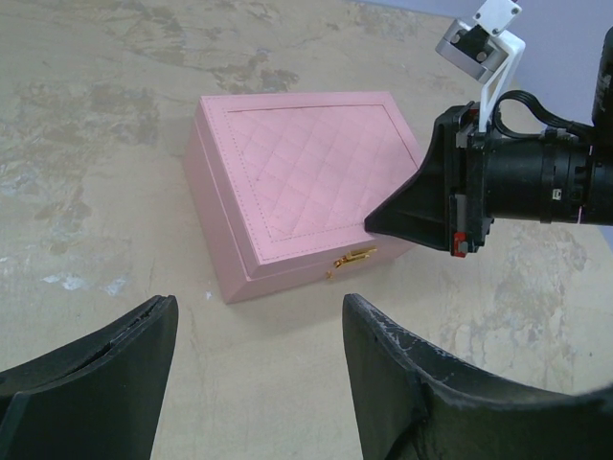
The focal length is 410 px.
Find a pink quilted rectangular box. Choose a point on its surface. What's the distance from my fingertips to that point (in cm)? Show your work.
Where the fingertips would meet: pixel (258, 303), depth ≈ 14.8 cm
Pink quilted rectangular box: pixel (300, 158), depth ≈ 38.4 cm
Forward = object depth - fingertip depth = 38.4 - 14.8 = 23.6 cm
Right of the fingertips ≈ 2.6 cm
Down from the fingertips ≈ -9.5 cm
Total distance = sqrt(forward^2 + right^2 + down^2) = sqrt(23.6^2 + 2.6^2 + (-9.5)^2) = 25.6 cm
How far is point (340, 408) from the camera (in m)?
0.412
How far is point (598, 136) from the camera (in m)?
0.230
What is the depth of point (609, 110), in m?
0.213
